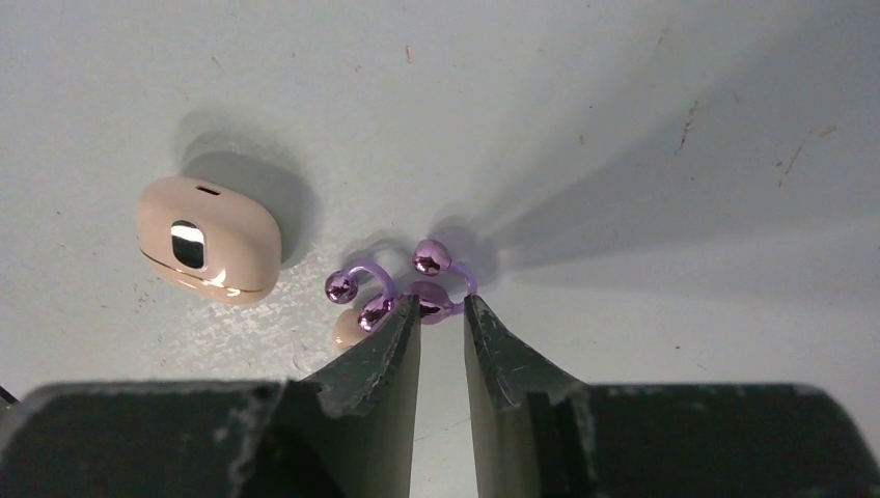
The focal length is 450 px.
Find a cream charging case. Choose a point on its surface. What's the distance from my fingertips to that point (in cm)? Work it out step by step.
Where the fingertips would meet: at (442, 302), depth ≈ 14.9 cm
Cream charging case: at (209, 233), depth ≈ 15.1 cm
Forward = object depth − fingertip depth = 15.1 − 14.9 = 0.2 cm
Right of the fingertips ≈ -7.9 cm
Down from the fingertips ≈ -2.3 cm
Total distance = √(forward² + right² + down²) = √(0.2² + (-7.9)² + (-2.3)²) = 8.2 cm
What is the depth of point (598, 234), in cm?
14.1
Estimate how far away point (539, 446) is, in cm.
4.5
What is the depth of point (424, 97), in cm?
13.2
